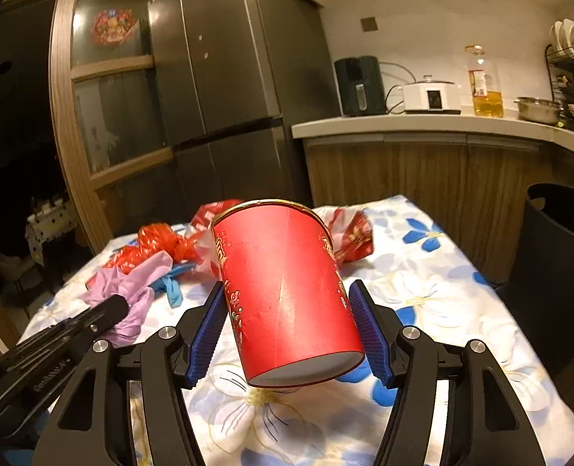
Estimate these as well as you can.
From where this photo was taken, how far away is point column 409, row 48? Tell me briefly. 86.5 centimetres from the camera.
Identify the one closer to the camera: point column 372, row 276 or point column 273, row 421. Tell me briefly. Point column 273, row 421.
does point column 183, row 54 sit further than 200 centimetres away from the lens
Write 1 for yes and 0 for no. 0
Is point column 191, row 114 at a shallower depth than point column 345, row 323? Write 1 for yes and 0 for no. 0
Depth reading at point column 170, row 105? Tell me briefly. Roughly 102.1 centimetres from the viewpoint.
